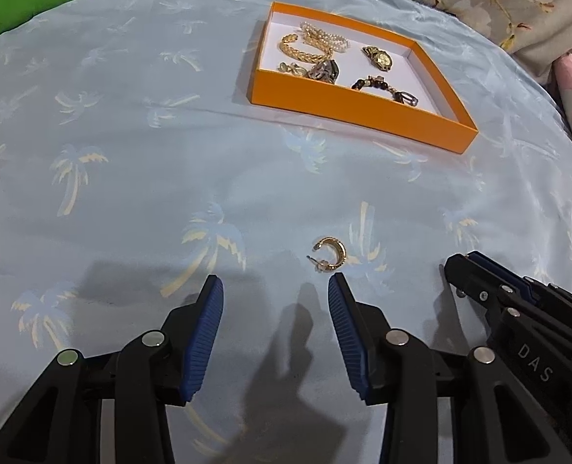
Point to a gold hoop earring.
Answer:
[329, 254]

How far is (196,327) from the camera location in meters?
0.086

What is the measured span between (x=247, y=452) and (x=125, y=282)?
0.311 feet

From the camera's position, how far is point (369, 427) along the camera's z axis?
0.377 ft

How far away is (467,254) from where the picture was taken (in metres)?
0.172

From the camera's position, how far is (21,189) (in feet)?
0.437

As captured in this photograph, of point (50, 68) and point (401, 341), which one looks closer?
point (401, 341)

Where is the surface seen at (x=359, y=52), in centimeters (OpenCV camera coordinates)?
(9.4, -22.2, 32.1)

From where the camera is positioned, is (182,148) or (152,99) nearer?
(182,148)

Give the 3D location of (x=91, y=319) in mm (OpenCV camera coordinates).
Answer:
(-88, 43, 114)

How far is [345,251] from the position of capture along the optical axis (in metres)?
0.162

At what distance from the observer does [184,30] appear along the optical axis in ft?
0.905

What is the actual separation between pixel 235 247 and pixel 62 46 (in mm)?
318

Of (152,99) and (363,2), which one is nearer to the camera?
(152,99)

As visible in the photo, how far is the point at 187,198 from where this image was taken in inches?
6.22

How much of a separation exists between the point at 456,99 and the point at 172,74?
28.2 centimetres

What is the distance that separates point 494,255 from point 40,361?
0.287 meters

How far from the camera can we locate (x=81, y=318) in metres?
0.112
